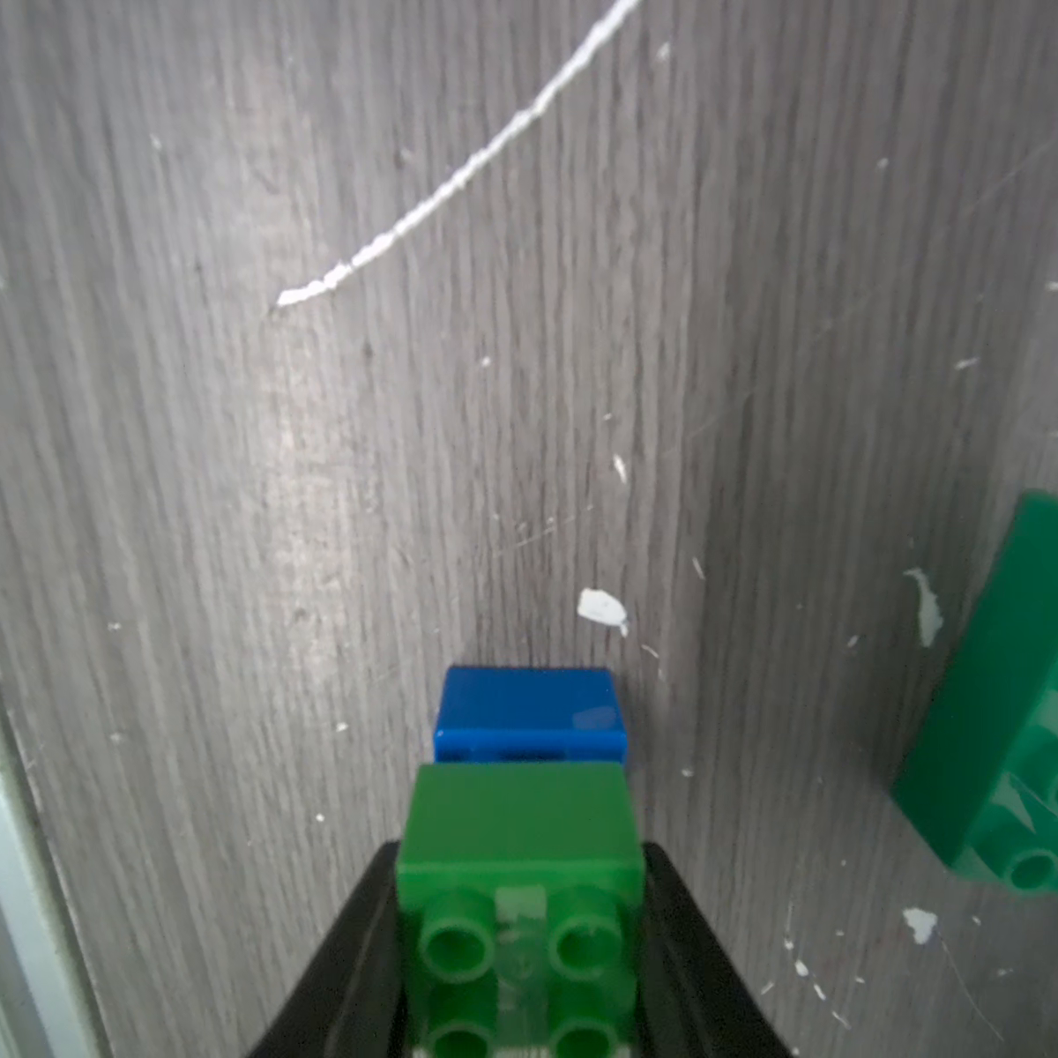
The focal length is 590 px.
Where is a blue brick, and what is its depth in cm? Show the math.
Location: (513, 714)
Opposite edges: (439, 714), (621, 715)
Size in pixels = √((621 - 439)² + (715 - 714)²) = 182 px
True size ≈ 3.0 cm
Depth = focal length · true size / size in pixels = 590 · 3.0 / 182 = 9.7 cm
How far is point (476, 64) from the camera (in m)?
0.084
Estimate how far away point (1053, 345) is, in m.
0.096
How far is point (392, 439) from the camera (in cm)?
9.9
